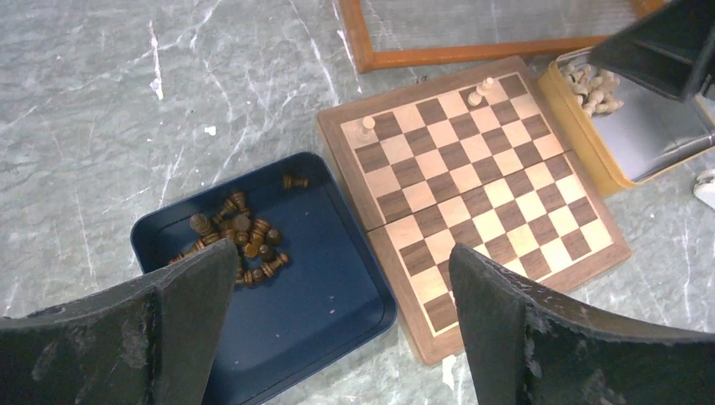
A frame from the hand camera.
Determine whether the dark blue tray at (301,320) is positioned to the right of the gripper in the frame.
No.

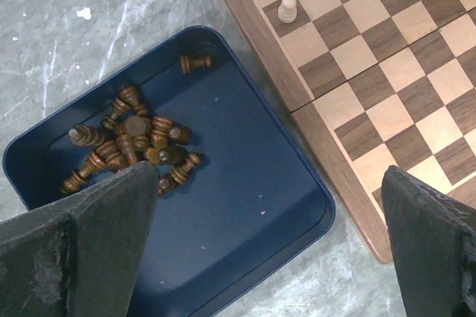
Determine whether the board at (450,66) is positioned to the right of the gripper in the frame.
Yes.

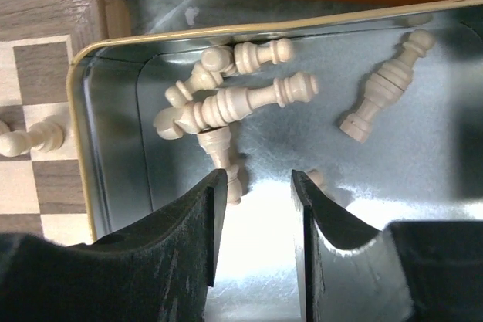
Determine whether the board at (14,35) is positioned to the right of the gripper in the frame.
No.

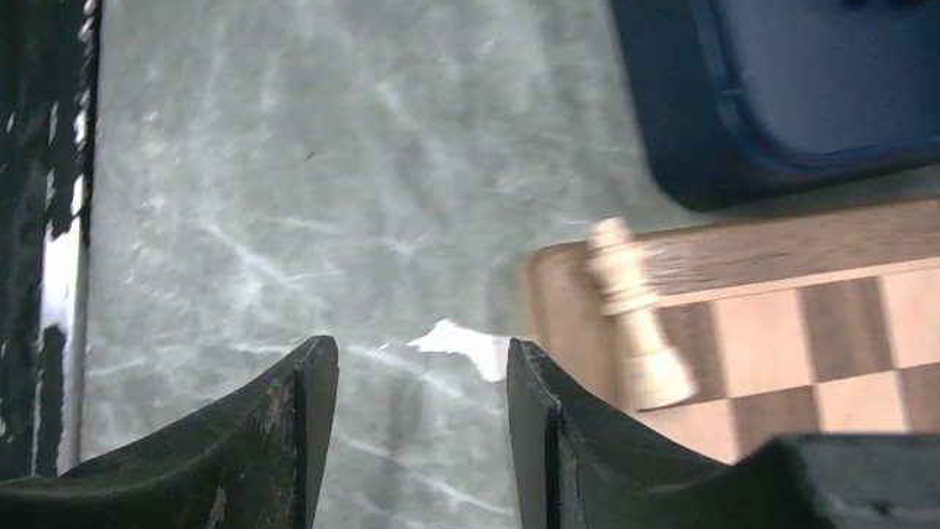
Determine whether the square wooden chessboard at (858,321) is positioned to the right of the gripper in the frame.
Yes.

